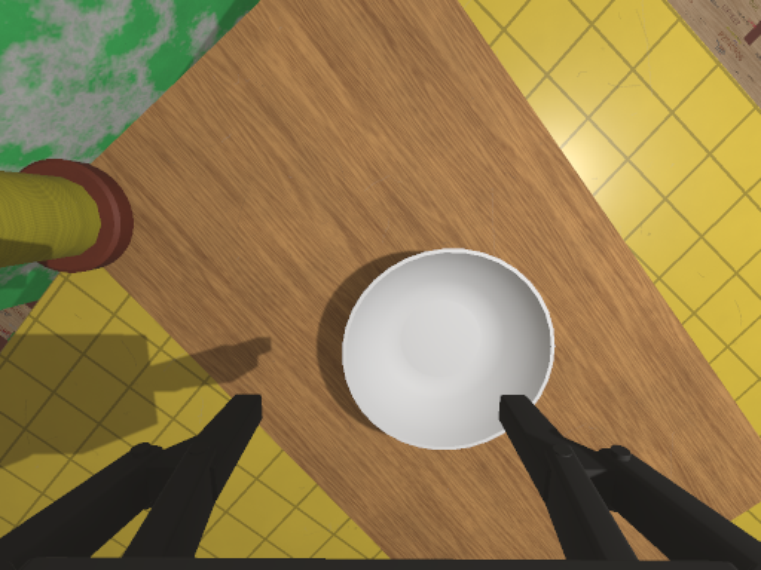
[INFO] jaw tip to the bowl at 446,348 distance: 21.8 cm
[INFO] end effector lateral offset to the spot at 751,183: right by 31.6 cm
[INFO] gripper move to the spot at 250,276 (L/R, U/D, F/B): left by 11.4 cm, up by 0.8 cm, forward by 20.4 cm
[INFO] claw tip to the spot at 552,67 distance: 30.9 cm
